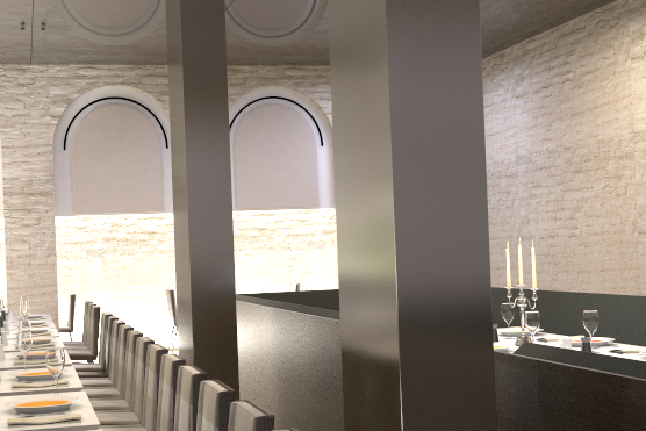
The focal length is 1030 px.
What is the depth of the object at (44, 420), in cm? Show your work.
Edges: (7, 422), (81, 417)
Real size: about 28.7 cm
Apparent size = sqrt((81 - 7)^2 + (422 - 417)^2) = 74 px
Depth = focal length * real size / apparent size = 1030 * 28.7 / 74 = 399.5 cm
